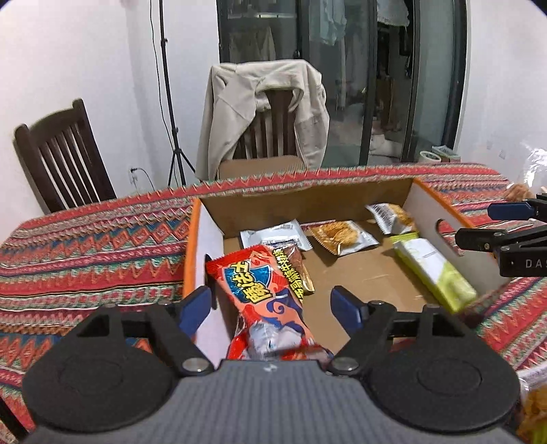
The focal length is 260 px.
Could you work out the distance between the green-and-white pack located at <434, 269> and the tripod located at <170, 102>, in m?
I'd say 1.515 m.

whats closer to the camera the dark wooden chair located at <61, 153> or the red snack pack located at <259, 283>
Going with the red snack pack.

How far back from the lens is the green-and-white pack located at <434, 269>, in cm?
That's 25.7 cm.

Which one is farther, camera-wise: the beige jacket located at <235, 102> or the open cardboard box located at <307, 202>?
The beige jacket is further.

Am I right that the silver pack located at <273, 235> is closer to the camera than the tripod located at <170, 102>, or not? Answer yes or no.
Yes

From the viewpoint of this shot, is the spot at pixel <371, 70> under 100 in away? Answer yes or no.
Yes

